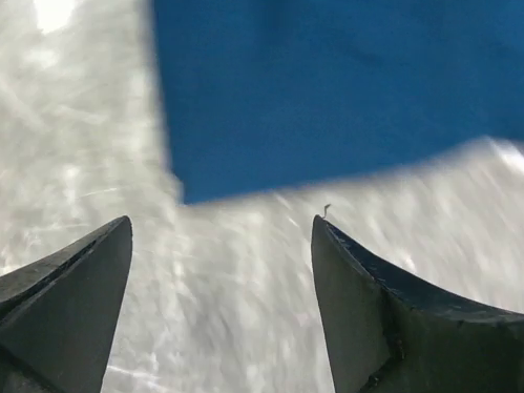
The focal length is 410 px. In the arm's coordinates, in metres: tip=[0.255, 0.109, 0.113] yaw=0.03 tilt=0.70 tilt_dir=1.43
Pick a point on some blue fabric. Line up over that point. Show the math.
Blue fabric: pixel (325, 53)
Where the gripper would land: (203, 178)
Gap right in the image ≈ 0.067 m
Gap up in the image ≈ 0.071 m
Image right, in the arm's axes = (cos(yaw), sin(yaw)) = (cos(0.03), sin(0.03)) = (1.000, 0.030)
Image up, in the arm's axes = (-sin(yaw), cos(yaw)) = (-0.030, 1.000)
Move = gap right × image right + gap up × image up = 0.067 × (1.000, 0.030) + 0.071 × (-0.030, 1.000) = (0.065, 0.073) m
Target = tip + move = (0.255, 0.109) + (0.065, 0.073) = (0.320, 0.182) m
Length of the move = √(0.065² + 0.073²) = 0.098 m
Lined up before moving (within 0.02 m)? 0.098 ≥ 0.02, so no
